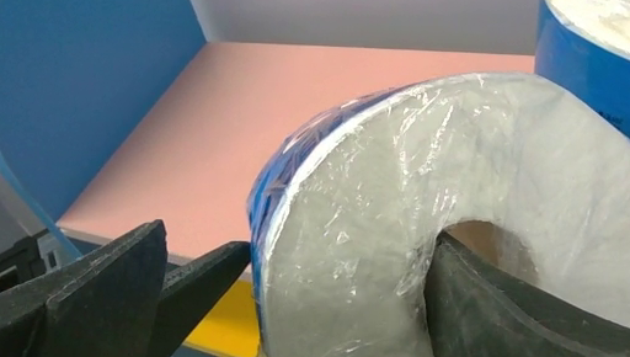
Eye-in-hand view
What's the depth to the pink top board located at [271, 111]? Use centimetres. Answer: roughly 36.7 centimetres
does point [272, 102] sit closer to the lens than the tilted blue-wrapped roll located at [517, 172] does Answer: no
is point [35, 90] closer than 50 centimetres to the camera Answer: yes
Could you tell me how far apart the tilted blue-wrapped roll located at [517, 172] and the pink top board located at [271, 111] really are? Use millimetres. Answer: roughly 257 millimetres
